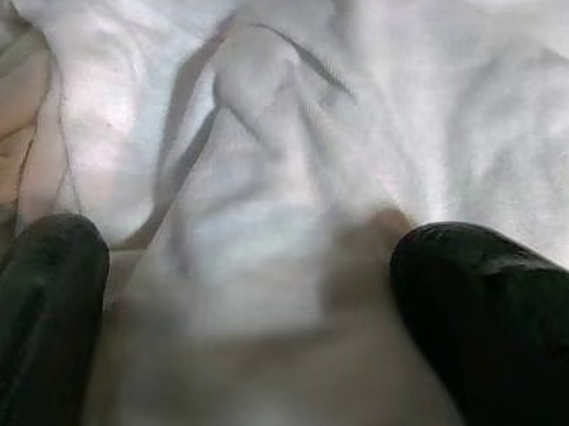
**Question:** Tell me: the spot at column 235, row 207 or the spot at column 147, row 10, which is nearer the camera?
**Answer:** The spot at column 235, row 207

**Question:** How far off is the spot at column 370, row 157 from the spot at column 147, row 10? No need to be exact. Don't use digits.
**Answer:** Sixty-four millimetres

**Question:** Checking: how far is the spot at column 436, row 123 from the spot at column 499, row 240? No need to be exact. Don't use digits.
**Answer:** Thirty-nine millimetres

